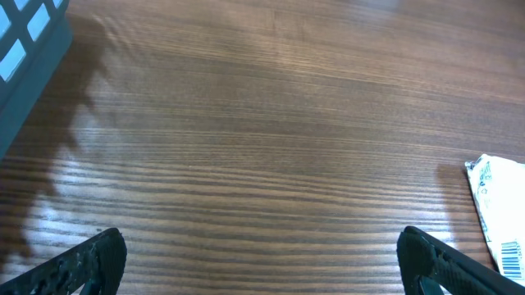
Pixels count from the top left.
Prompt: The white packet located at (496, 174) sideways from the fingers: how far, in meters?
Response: 0.215 meters right

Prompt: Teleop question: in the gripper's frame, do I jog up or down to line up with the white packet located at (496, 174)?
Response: down

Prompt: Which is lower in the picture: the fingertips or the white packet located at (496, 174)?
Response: the fingertips

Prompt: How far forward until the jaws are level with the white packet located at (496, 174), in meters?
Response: 0.137 meters

